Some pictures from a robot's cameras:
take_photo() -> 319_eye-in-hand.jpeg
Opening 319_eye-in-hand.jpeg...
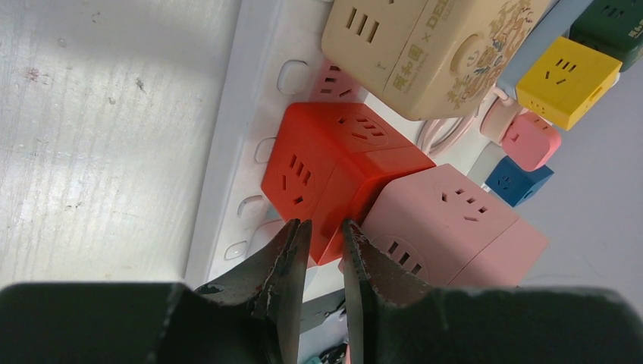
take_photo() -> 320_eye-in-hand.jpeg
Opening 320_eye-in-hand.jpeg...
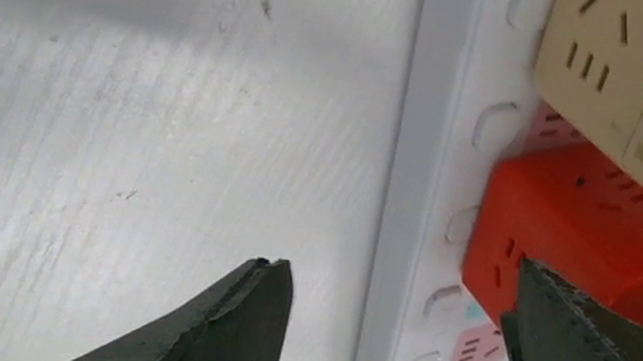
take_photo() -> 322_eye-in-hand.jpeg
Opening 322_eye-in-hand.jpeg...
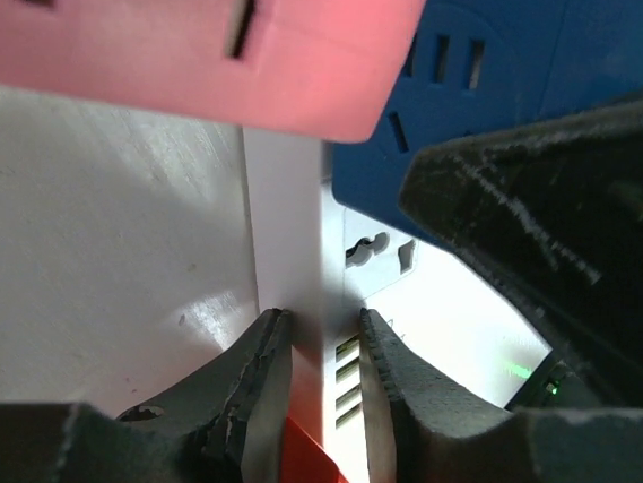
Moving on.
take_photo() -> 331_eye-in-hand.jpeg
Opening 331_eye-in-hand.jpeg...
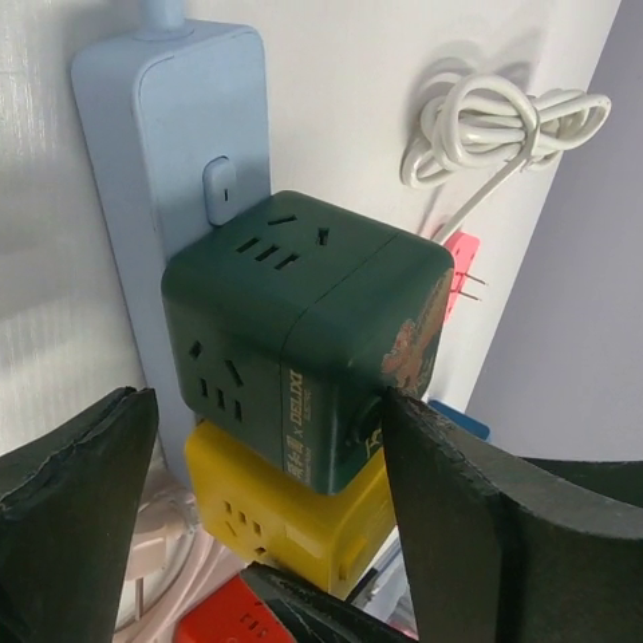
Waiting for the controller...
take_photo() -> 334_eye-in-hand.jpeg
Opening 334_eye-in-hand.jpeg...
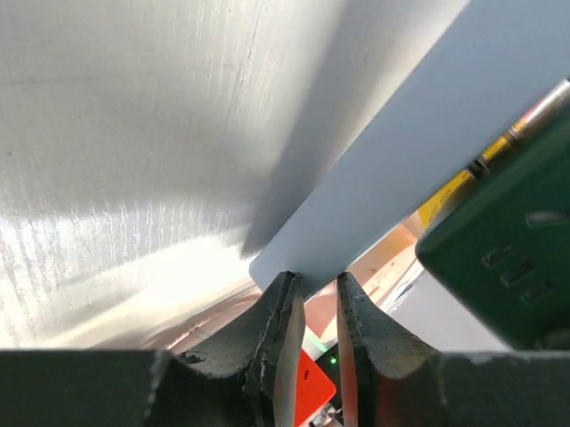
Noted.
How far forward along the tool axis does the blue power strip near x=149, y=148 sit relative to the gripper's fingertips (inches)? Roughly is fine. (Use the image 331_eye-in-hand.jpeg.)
~1 inch.
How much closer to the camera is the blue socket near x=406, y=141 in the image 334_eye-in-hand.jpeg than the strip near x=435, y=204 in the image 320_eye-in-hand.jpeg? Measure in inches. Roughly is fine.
4 inches.
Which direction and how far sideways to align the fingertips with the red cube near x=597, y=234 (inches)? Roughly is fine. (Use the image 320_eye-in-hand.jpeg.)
2 inches to the right.
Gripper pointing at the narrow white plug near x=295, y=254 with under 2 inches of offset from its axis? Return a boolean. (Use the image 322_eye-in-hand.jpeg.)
True
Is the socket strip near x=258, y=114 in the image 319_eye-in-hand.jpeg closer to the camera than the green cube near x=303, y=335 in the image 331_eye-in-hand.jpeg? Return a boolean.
False
